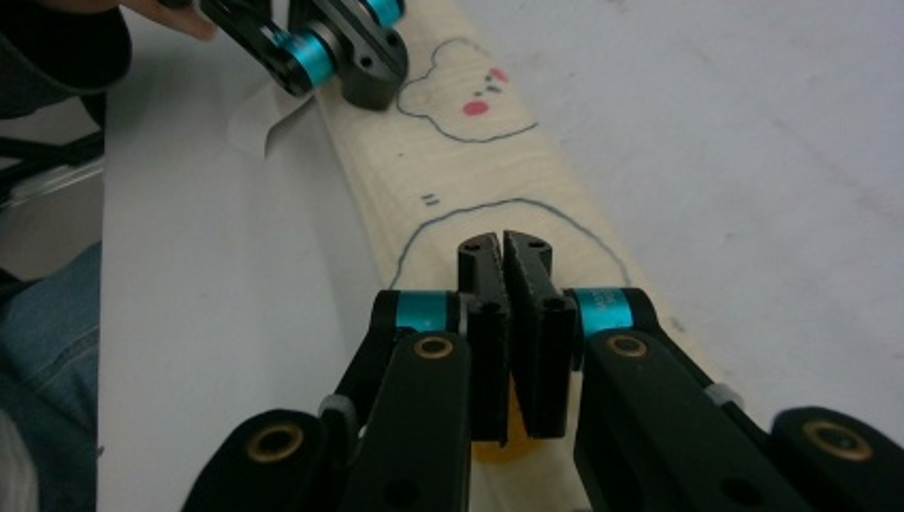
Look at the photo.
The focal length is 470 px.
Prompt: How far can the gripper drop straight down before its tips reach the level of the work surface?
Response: approximately 3.9 cm

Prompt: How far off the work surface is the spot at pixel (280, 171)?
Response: approximately 0.0 cm

